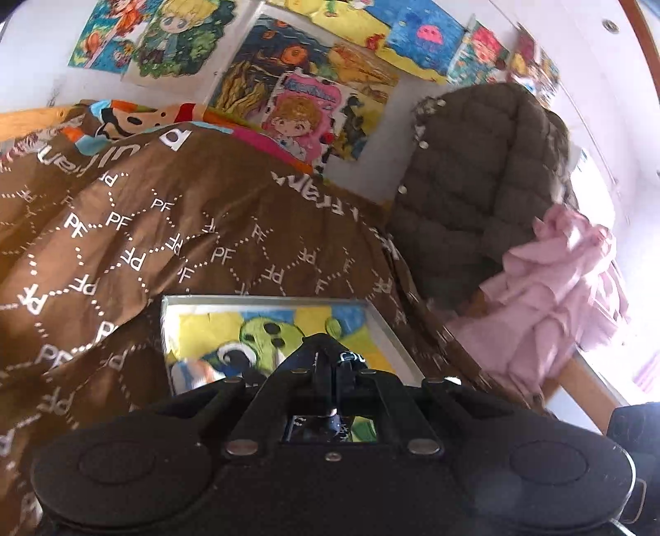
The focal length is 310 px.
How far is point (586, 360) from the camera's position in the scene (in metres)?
0.45

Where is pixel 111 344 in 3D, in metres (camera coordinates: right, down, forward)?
(-0.237, 0.064, 0.262)

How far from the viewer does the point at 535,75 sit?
0.96m

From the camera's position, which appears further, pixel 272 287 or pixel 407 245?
pixel 407 245

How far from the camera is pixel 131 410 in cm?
23.8

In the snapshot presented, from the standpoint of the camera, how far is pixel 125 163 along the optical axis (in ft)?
1.21

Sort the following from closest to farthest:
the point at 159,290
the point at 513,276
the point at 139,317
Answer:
the point at 139,317, the point at 159,290, the point at 513,276

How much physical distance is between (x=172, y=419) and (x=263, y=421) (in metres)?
0.03

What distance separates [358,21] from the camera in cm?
74.3

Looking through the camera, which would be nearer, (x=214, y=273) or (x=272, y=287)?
(x=214, y=273)

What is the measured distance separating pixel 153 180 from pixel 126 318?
0.24 meters

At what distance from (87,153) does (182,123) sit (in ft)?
0.76

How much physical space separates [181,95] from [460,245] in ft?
2.98

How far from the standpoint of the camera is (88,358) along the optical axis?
22.9 centimetres

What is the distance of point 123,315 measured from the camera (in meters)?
0.29

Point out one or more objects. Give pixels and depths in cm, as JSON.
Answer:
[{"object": "pink garment", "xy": [553, 297], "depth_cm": 46.0}]

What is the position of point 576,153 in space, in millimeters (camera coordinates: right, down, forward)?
(1254, -675, 1112)

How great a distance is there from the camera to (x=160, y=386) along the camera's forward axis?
0.926ft
